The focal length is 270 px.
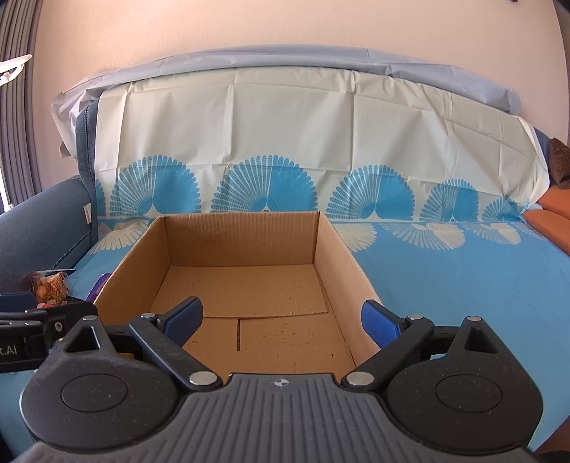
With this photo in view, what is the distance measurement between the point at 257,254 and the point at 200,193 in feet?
0.917

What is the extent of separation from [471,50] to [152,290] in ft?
4.389

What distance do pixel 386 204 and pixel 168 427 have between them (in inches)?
29.25

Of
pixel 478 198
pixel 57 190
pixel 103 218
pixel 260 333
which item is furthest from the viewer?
pixel 478 198

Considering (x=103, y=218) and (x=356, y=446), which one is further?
(x=103, y=218)

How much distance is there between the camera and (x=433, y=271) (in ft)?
1.619

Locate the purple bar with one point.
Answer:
(98,285)

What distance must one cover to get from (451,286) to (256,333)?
15.25 inches

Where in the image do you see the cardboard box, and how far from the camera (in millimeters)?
(143, 256), 340 millimeters

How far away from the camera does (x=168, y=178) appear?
62.1cm

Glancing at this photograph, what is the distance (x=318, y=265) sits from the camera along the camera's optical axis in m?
0.448

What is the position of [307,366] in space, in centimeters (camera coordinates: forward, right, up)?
(27.7, 2.8, -14.5)

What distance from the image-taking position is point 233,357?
0.291 metres

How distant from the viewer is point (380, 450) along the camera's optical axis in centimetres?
3.4

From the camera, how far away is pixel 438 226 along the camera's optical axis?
0.689 metres

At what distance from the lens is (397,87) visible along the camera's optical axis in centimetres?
62.9

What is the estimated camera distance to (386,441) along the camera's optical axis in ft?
0.118

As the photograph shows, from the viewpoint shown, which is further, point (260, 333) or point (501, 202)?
point (501, 202)

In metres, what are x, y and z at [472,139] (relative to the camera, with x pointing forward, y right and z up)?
(0.673, 0.629, 0.330)
